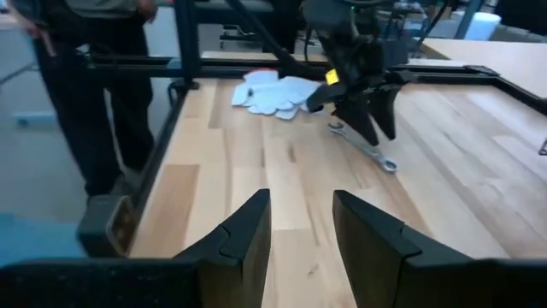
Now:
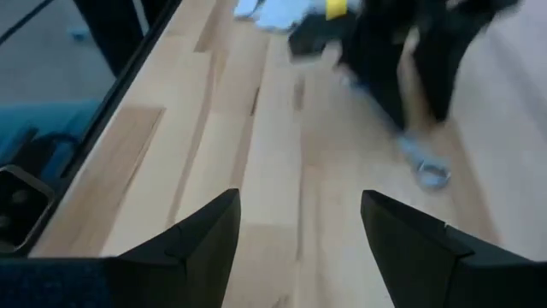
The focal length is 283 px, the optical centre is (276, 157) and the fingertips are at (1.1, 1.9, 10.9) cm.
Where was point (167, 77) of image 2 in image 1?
[194, 145]
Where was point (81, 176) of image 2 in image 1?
[148, 211]
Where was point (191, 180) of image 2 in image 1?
[233, 208]
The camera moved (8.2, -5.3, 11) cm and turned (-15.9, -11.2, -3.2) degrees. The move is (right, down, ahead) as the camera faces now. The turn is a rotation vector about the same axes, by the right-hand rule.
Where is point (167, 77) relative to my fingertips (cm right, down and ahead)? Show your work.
In image 1: (194, 145)
Lens distortion: small
Corrected for the turn = (194, 145) rotated by (15.9, 11.2, 3.2) degrees = (252, 62)
Disparity in x = 252 - 167 = 85 px
Pixels from centre = 252 - 276 = -24 px
Depth = (focal length · move right - pixels from centre · move ahead) / disparity = (283 · 8.2 - (-24) · 11) / 85 = (2320.6 - (-264)) / 85 = 2584.6 / 85 = 30.4 cm
Right of the camera = (x - centre x) · depth / focal length = (167 - 276) · 30.4 / 283 = -11.7 cm
Down from the camera = (y - centre y) · depth / focal length = (77 - 157) · 30.4 / 283 = -8.6 cm
From the fingertips = (right, down, depth) - fingertips = (-11.7, -8.6, 30.4) - (1.1, 1.9, 10.9) = (-12.8, -10.5, 19.5) cm
If I closed now, would that point be between the fingertips? no
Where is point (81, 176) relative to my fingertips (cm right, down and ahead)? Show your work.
In image 1: (148, 211)
Lens distortion: small
Corrected for the turn = (148, 211) rotated by (15.9, 11.2, 3.2) degrees = (211, 125)
Disparity in x = 211 - 81 = 130 px
Pixels from centre = 211 - 276 = -65 px
Depth = (focal length · move right - pixels from centre · move ahead) / disparity = (283 · 8.2 - (-65) · 11) / 130 = (2320.6 - (-715)) / 130 = 3035.6 / 130 = 23.4 cm
Right of the camera ≈ -16.4 cm
Down from the camera ≈ 1.6 cm
From the fingertips = (right, down, depth) - fingertips = (-16.4, 1.6, 23.4) - (1.1, 1.9, 10.9) = (-17.5, -0.3, 12.5) cm
If I closed now, would that point be between the fingertips? no
